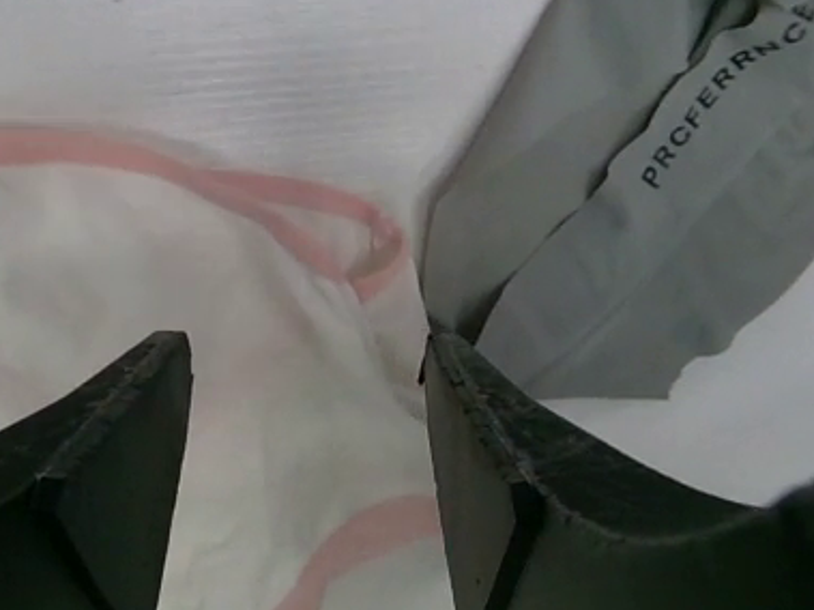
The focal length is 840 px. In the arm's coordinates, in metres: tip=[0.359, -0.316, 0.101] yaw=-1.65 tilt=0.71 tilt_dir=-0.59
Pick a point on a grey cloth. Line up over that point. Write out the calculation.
Grey cloth: pixel (731, 67)
Where the gripper would land: (188, 229)
Offset right in the picture ≈ 0.179 m
Offset up in the picture ≈ 0.038 m
Picture right, in the arm's axes = (cos(yaw), sin(yaw)) = (cos(-1.65), sin(-1.65)) = (-0.079, -0.997)
Picture up, in the arm's axes = (-sin(yaw), cos(yaw)) = (0.997, -0.079)
Move = offset right * picture right + offset up * picture up = 0.179 * (-0.079, -0.997) + 0.038 * (0.997, -0.079) = (0.024, -0.181) m
New position = tip + move = (0.359, -0.316) + (0.024, -0.181) = (0.383, -0.497) m
Distance to move = sqrt(0.024^2 + (-0.181)^2) = 0.183 m
Lined up before moving (within 0.02 m)? 0.183 >= 0.02, so no
